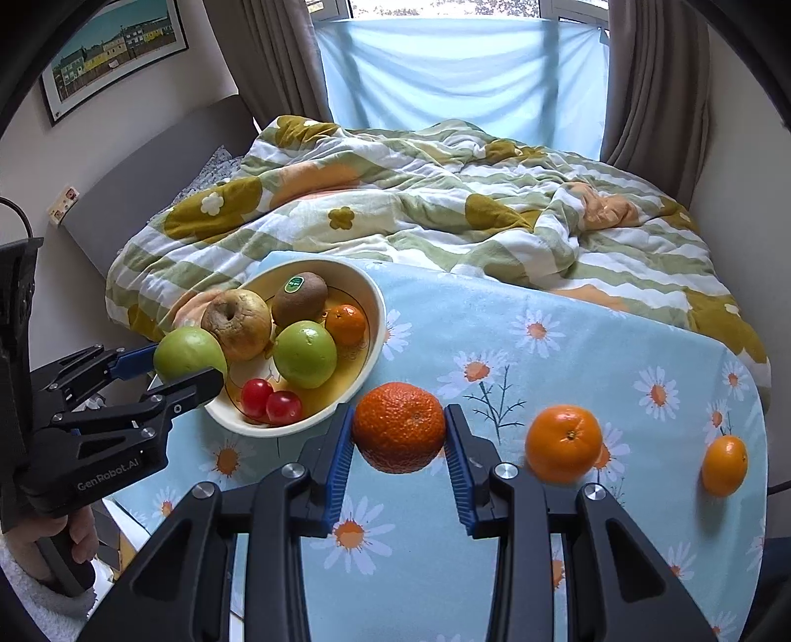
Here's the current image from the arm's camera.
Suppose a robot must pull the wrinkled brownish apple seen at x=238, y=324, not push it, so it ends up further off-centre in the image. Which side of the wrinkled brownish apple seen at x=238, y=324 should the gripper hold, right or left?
left
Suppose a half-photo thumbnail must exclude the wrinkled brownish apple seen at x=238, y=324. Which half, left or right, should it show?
right
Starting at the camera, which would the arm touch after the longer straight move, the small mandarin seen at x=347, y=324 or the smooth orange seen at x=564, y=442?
the small mandarin
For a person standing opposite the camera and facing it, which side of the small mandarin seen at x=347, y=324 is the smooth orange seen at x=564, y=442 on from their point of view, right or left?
left
